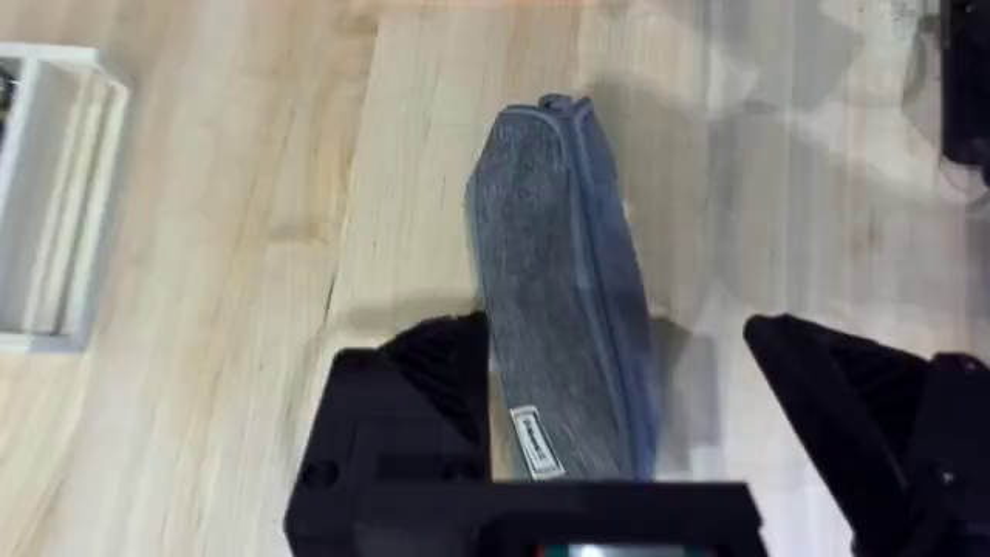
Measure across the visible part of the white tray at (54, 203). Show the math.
Real size ≈ 18.1 cm
Opposite edges: (64, 47), (64, 347)
Size in pixels = 347 - 47 = 300 px
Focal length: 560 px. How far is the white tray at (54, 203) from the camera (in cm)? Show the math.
Distance from the camera = focal length * real size / size in pixels = 560 * 18.1 / 300 = 33.8 cm
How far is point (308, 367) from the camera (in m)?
0.34
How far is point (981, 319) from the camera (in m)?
0.34
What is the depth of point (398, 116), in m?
0.37
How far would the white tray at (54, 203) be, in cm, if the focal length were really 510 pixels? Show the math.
Distance from the camera = focal length * real size / size in pixels = 510 * 18.1 / 300 = 30.8 cm
